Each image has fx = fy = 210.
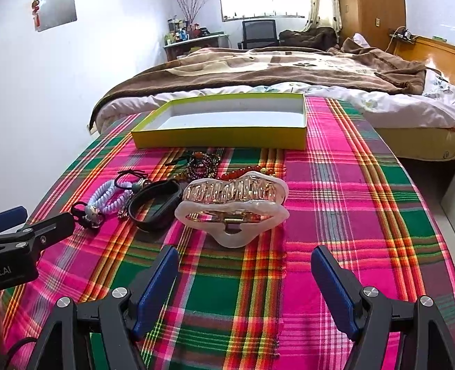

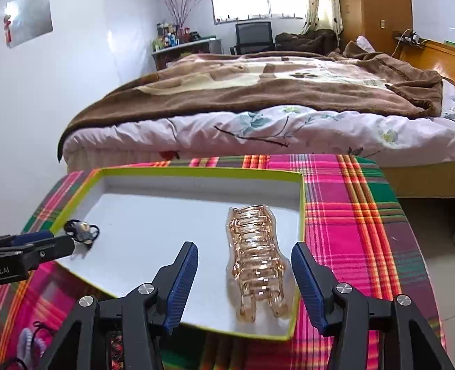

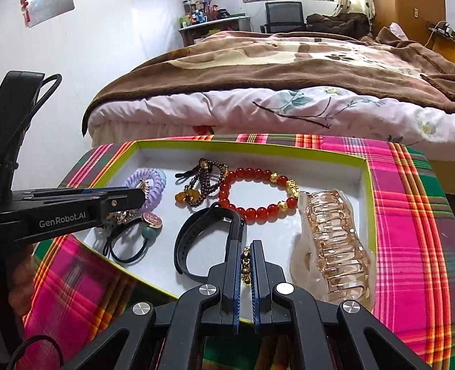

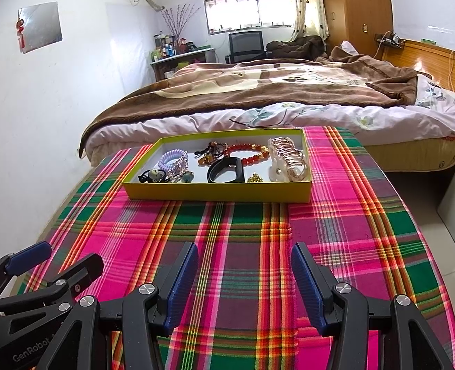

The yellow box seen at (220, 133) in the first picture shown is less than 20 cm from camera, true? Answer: No.
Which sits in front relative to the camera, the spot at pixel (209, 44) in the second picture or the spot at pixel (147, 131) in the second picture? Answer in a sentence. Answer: It looks like the spot at pixel (147, 131) in the second picture is nearer.
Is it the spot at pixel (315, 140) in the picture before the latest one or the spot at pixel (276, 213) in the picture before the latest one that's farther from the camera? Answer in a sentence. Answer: The spot at pixel (315, 140) in the picture before the latest one, it's more distant.
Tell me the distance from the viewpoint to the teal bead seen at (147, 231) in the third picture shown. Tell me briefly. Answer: Estimated at 18.0 cm.
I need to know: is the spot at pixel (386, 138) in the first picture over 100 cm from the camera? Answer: No.
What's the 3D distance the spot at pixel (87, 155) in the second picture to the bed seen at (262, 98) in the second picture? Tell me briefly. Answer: 63.3 cm
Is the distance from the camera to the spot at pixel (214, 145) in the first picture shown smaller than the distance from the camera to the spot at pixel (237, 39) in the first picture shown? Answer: Yes.
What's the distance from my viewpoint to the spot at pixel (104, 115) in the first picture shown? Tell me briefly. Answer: Maybe 80.6 cm.
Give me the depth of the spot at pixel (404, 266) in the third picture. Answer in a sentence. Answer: It's about 11.7 cm away.
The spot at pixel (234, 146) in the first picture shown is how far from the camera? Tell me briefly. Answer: Close to 29.3 cm.
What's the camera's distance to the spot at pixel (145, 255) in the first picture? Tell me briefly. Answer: Roughly 17.8 cm from the viewpoint.
